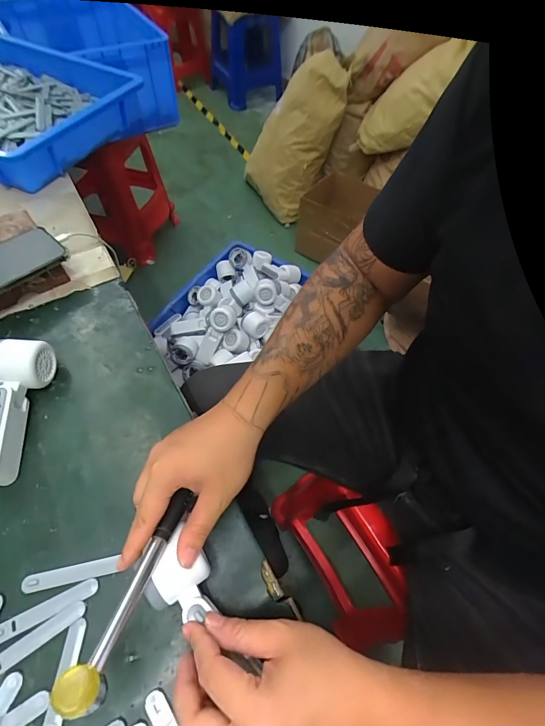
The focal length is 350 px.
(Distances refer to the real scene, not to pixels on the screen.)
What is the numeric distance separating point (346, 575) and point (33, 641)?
878 millimetres

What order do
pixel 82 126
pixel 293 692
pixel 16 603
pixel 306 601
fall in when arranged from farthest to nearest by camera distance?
pixel 306 601 → pixel 82 126 → pixel 16 603 → pixel 293 692

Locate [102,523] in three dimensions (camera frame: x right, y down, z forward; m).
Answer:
(-0.178, 0.169, 0.370)

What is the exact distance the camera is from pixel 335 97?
1.45 metres

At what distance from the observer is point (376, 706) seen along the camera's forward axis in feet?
0.77

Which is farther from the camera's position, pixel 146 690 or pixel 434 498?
pixel 434 498

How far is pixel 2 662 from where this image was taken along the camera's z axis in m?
0.30

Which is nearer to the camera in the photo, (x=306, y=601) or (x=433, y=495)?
(x=433, y=495)

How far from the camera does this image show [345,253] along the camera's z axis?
1.307 feet

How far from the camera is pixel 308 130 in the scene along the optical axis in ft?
4.82

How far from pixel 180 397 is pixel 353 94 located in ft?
5.29

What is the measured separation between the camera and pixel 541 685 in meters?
0.25

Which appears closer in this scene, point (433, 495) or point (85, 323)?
point (433, 495)

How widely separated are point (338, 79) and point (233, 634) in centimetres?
178.1

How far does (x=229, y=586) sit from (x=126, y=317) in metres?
0.37

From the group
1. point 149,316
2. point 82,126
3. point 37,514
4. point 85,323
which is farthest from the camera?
point 149,316

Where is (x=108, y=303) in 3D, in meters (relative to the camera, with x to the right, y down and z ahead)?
(-0.244, -0.088, 0.523)

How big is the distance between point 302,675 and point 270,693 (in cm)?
2.4

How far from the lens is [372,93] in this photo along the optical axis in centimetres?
150.0

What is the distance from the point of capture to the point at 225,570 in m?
0.35

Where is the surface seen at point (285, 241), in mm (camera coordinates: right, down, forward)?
(66, -612, 1777)

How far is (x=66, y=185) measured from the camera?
2.143 ft

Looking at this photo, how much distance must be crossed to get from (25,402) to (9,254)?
0.700ft
